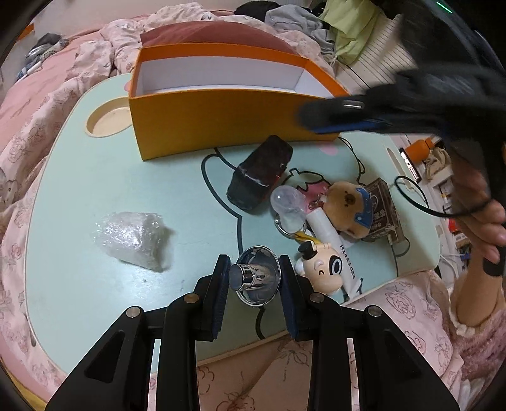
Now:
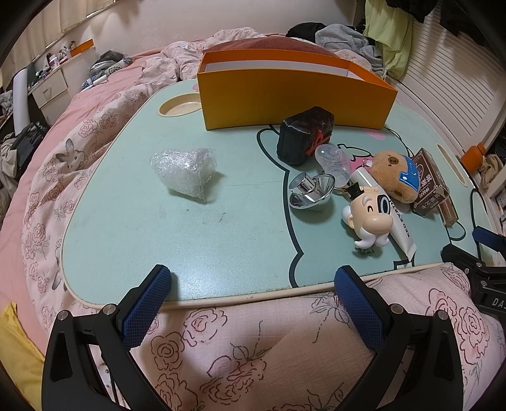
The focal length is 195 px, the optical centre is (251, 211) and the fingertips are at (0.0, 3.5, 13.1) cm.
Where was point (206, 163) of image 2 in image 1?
[154, 233]
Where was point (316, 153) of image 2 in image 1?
[271, 199]
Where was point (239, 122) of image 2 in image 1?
[180, 149]
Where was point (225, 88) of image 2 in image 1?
[164, 114]
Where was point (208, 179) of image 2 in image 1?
[158, 243]
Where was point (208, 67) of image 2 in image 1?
[143, 70]
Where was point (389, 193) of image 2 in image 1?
[341, 231]
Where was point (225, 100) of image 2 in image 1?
[163, 127]
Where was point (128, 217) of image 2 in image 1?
[86, 292]
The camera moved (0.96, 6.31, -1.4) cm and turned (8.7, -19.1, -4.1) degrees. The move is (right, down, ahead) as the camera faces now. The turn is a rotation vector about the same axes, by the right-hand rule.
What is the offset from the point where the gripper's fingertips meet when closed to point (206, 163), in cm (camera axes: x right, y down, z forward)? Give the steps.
In image 1: (154, 233)
Lens distortion: small
Corrected for the turn = (154, 233) rotated by (-8.7, 19.1, 4.1) degrees = (222, 256)
Shift in y = 256 − 163 = 93 px
Pixels from centre = 256 − 211 = 45 px
Depth = (focal length × move down − pixels from centre × move ahead) ÷ shift = (195 × 6.31 − 45 × (-1.4)) ÷ 93 = (1230.45 − (-63)) ÷ 93 = 1293.45 ÷ 93 = 13.9 cm
Right of the camera ≈ -3.4 cm
Down from the camera ≈ -3.6 cm
Offset = (right, down, depth) − fingertips = (-3.4, -3.6, 13.9) − (0.0, 3.5, 13.1) = (-3.4, -7.1, 0.8) cm
Between the fingers? no
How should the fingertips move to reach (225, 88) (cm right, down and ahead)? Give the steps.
In image 1: (164, 114)
Lens distortion: too large to triangulate
Estimated depth ≈ 15.5 cm
Right of the camera ≈ -2.4 cm
Down from the camera ≈ -11.6 cm
Offset = (right, down, depth) − fingertips = (-2.4, -11.6, 15.5) − (0.0, 3.5, 13.1) = (-2.4, -15.1, 2.4) cm
Between the fingers? no
